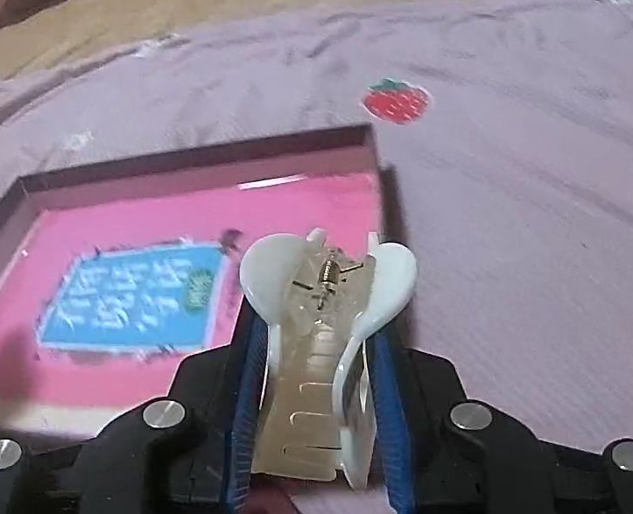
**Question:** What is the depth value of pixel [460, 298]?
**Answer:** ~27.5 cm

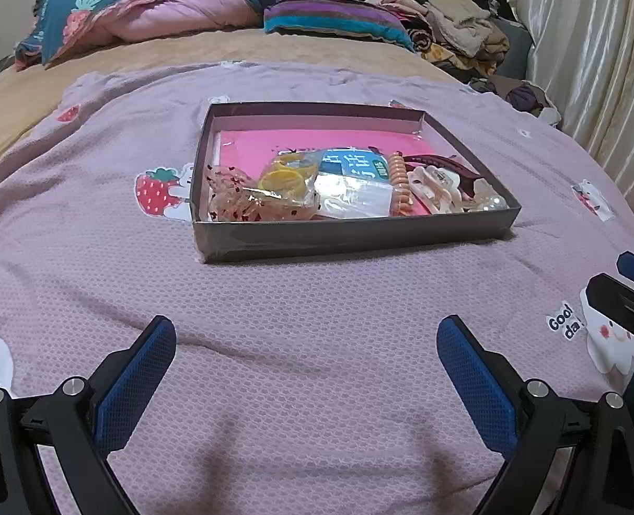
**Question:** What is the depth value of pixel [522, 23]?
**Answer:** ~128.8 cm

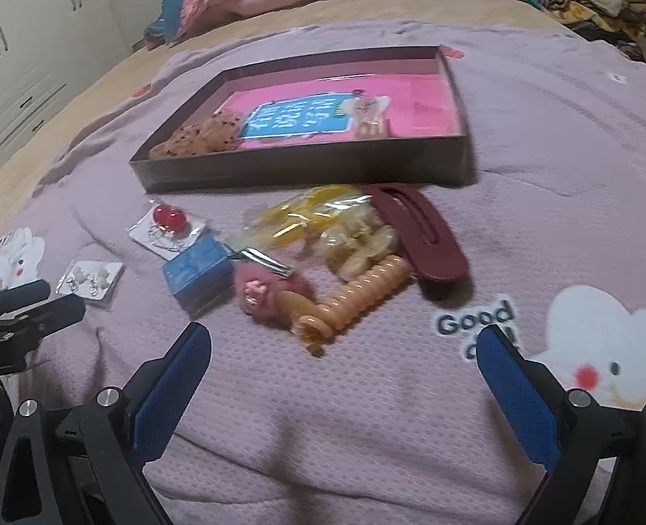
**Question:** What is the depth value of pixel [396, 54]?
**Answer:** ~33.9 cm

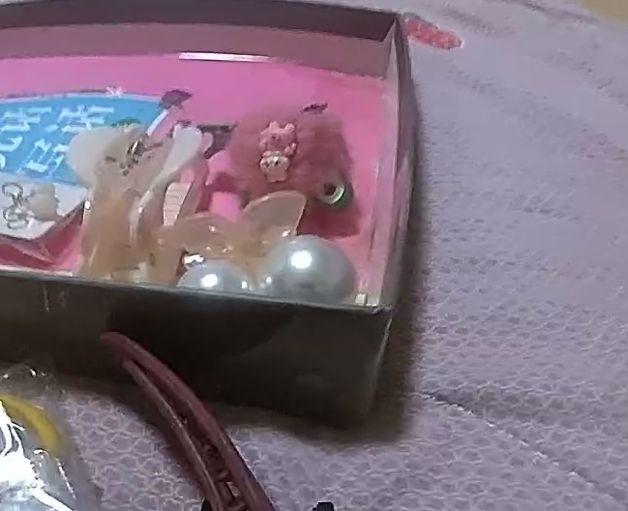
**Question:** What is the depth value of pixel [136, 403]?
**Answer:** ~13.7 cm

